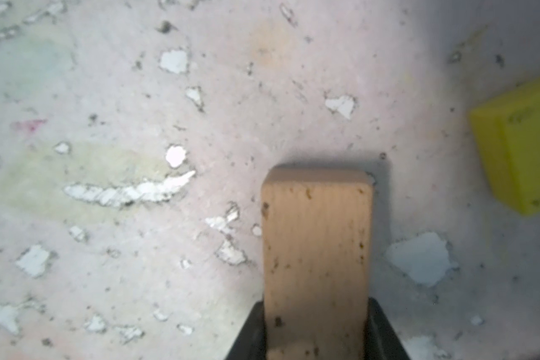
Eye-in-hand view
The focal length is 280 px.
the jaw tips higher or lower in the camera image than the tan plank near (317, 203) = lower
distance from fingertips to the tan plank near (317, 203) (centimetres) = 4.4
